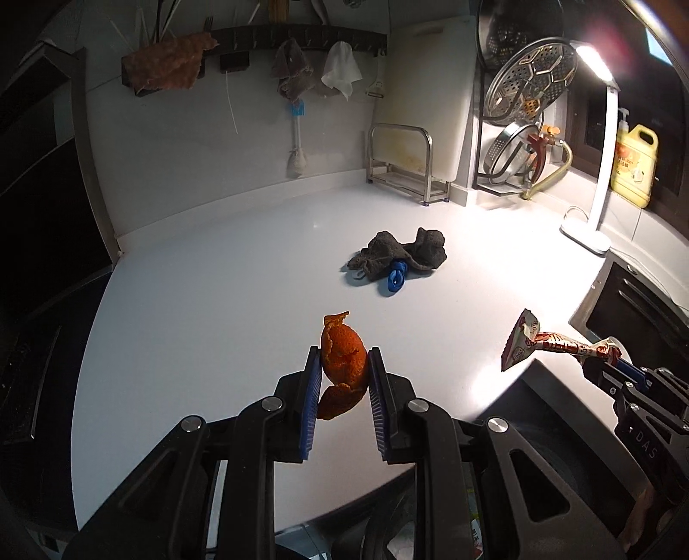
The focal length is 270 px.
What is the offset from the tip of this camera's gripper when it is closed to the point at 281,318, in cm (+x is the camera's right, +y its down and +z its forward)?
(-6.7, -0.2, 14.6)

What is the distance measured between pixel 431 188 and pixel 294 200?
0.32m

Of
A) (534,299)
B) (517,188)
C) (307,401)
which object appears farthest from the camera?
(517,188)

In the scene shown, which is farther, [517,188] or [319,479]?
[517,188]

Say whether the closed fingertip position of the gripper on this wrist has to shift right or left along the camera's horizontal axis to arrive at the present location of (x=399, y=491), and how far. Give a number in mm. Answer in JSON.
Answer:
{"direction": "right", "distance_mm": 37}

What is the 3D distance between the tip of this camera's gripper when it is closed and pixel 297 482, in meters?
0.11

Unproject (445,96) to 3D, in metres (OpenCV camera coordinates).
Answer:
(0.199, -0.377, 0.392)

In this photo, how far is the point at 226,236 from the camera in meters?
0.45

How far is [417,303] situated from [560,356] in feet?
0.60

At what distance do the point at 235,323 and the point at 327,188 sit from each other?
0.48 m

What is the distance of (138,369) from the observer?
213 mm

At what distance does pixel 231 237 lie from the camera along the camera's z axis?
44.9 centimetres

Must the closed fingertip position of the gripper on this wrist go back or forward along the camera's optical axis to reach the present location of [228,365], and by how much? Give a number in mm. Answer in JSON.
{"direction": "forward", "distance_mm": 96}

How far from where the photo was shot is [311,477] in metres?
0.15

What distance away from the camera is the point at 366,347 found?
0.799ft

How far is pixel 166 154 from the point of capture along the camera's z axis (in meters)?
0.40

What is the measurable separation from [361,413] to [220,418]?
11.6cm

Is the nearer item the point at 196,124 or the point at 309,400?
the point at 309,400

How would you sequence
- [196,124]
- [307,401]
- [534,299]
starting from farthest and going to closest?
[196,124]
[534,299]
[307,401]

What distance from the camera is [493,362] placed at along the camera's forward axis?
0.22 metres

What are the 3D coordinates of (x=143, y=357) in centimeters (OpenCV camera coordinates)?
(-22.7, 7.8, 22.7)

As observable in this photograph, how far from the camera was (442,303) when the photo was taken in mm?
287

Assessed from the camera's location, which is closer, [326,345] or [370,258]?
[326,345]

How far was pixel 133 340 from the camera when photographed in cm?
24.5

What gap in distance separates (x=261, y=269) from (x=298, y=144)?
14.16 inches

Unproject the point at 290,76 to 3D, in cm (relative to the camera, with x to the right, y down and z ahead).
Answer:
(-10.2, -39.8, 37.3)

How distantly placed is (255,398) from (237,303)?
0.14 m
